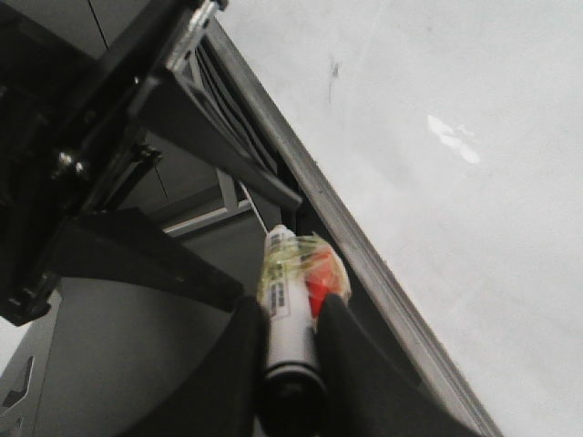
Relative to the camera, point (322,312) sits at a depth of 4.0 inches.
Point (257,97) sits 15.5 inches from the camera.
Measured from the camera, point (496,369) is 8.6 inches away.
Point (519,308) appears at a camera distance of 8.5 inches.
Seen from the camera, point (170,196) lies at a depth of 50.4 inches.
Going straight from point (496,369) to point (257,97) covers 11.0 inches.
